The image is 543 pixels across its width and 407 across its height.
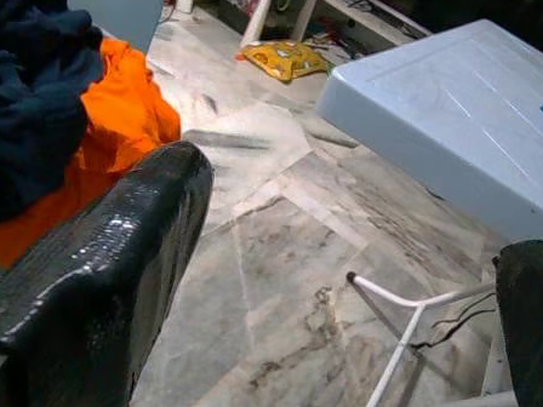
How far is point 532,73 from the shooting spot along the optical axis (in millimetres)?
769

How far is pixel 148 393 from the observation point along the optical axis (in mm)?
898

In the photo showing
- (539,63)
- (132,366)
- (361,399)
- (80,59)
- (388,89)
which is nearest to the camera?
(132,366)

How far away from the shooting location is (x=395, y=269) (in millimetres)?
1376

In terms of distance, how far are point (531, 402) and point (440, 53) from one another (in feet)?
1.983

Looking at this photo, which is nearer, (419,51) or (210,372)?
(419,51)

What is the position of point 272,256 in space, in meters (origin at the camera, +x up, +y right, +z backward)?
(-0.137, 0.003, -1.259)

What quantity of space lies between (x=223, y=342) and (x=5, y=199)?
0.699 m

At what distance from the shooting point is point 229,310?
3.575 feet

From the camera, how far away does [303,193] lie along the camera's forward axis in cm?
149.8

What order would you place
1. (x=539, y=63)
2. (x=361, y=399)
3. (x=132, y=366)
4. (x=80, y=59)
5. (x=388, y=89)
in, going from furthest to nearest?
(x=361, y=399)
(x=539, y=63)
(x=80, y=59)
(x=388, y=89)
(x=132, y=366)

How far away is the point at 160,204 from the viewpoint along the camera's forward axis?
73mm

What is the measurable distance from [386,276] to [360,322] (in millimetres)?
203

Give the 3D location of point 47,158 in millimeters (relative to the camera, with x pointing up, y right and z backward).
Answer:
(35, -176, -405)

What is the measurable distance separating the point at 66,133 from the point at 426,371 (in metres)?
1.019

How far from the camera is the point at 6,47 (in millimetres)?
467

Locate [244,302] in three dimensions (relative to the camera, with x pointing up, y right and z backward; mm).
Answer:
(-227, -61, -1122)

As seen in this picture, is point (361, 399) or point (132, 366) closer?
point (132, 366)

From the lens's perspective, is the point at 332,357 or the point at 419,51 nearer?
the point at 419,51

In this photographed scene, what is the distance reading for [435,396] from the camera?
3.589 ft

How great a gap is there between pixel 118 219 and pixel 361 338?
45.48 inches

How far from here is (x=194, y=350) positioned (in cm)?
99.0

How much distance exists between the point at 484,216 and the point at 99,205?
1.240ft
